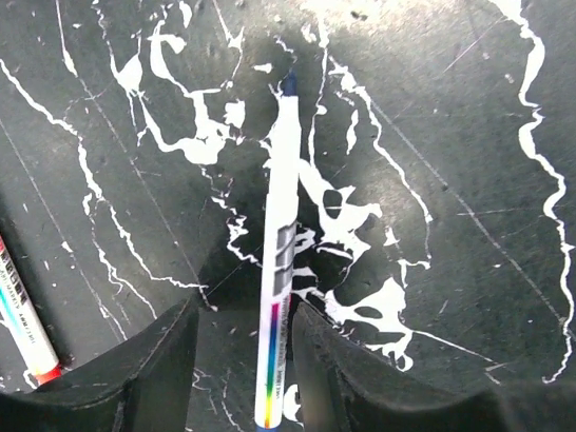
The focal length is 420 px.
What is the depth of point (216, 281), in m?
0.15
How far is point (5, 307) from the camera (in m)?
0.15
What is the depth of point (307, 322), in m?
0.12
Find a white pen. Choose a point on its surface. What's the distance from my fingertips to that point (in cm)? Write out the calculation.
Where the fingertips would meet: at (242, 308), depth ≈ 14.9 cm
White pen: at (277, 274), depth ≈ 13.6 cm
Ahead = object depth - fingertip depth = 13.6 - 14.9 = -1.3 cm
Right of the fingertips ≈ 1.2 cm
Down from the fingertips ≈ -1.3 cm
Total distance = √(ahead² + right² + down²) = √((-1.3)² + 1.2² + (-1.3)²) = 2.2 cm
